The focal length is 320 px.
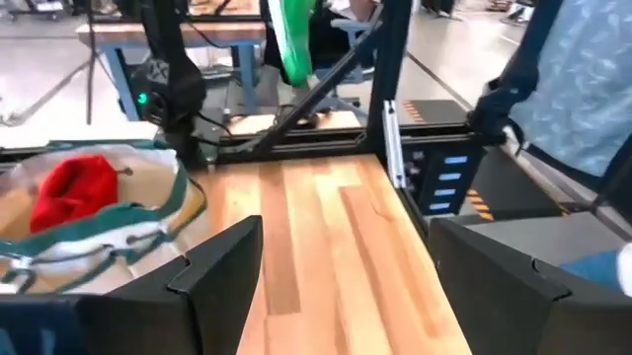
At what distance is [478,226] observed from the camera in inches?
71.71

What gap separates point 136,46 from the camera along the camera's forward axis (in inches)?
55.31

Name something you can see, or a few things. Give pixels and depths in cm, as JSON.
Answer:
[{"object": "bag", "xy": [148, 222], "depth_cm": 31.4}]

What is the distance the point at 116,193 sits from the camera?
35.8cm

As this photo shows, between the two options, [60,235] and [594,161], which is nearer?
[60,235]

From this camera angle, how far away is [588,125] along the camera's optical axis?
2075 mm

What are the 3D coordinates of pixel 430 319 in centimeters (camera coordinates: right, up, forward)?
(12.8, -16.1, 36.4)

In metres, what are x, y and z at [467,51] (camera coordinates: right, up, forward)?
(1.766, 1.514, 3.747)

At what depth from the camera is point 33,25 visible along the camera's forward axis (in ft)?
14.051

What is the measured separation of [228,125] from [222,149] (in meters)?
0.116

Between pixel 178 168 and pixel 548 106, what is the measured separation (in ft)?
9.154

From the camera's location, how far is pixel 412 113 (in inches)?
103.96

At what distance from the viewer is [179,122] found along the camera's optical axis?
542 millimetres

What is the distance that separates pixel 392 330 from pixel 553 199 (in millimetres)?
2200

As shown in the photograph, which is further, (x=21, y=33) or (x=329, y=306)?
(x=21, y=33)

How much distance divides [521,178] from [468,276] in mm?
2510

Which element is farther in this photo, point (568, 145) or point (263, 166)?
point (568, 145)

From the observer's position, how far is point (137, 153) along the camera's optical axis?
1.226 ft
